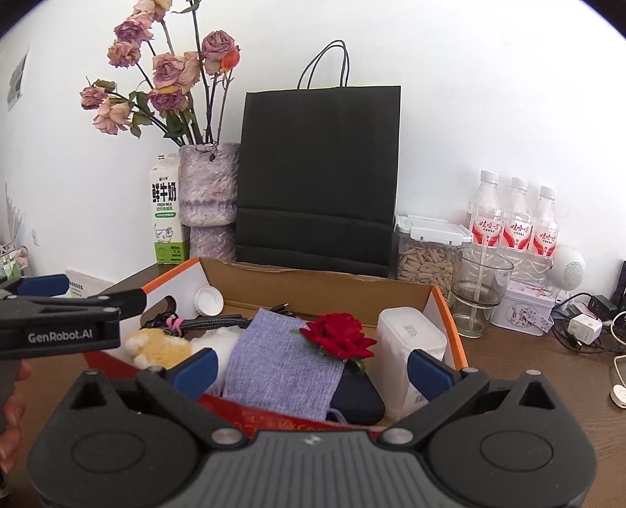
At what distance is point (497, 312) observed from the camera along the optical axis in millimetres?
379

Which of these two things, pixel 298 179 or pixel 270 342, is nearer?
pixel 270 342

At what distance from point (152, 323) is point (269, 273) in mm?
165

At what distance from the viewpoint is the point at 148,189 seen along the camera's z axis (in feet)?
2.094

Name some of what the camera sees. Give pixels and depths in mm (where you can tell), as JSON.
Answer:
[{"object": "white plastic tub", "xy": [407, 348]}, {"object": "purple cloth", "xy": [282, 364], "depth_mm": 236}, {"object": "glass", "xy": [481, 287]}, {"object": "seed jar", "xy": [427, 250], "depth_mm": 401}]

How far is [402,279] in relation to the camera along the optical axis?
1.410 feet

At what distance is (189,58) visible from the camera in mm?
311

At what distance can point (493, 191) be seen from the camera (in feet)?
1.294

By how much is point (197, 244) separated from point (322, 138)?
0.298 metres

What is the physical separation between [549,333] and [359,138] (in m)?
0.428

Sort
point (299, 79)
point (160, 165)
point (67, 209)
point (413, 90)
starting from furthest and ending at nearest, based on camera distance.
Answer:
point (67, 209)
point (160, 165)
point (299, 79)
point (413, 90)

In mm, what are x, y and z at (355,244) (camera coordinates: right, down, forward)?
(61, -56, 426)

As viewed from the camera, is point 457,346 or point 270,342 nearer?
point 457,346

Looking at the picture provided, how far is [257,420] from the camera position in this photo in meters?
0.164

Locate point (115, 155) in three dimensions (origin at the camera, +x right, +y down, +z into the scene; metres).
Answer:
(-0.569, -0.364, 0.633)

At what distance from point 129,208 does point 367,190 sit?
2.184 ft

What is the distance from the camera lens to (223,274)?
400 mm

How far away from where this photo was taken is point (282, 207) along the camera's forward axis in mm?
445
